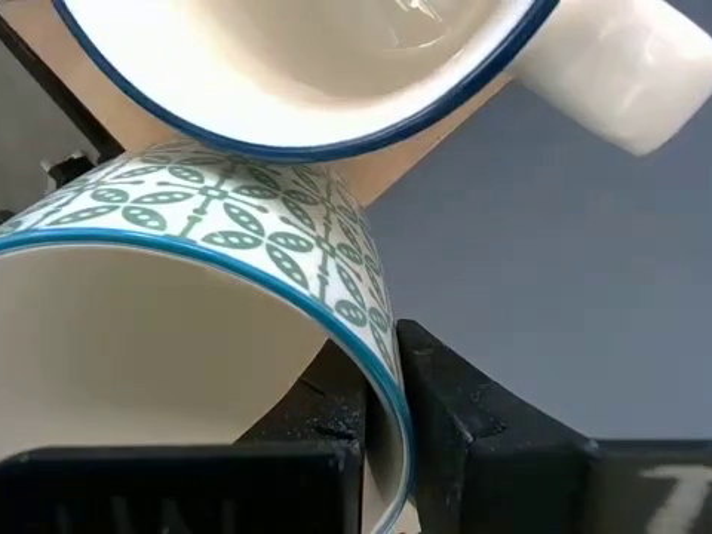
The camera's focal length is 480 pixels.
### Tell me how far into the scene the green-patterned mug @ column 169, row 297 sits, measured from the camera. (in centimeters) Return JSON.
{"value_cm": 12.0}

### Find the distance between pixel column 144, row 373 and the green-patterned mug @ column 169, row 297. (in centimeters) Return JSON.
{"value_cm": 2.1}

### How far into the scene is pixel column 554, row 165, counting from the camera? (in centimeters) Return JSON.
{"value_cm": 20.5}

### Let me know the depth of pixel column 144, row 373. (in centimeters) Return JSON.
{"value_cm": 12.1}

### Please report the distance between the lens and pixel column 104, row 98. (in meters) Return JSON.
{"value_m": 0.200}

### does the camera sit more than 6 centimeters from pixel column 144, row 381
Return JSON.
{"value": true}

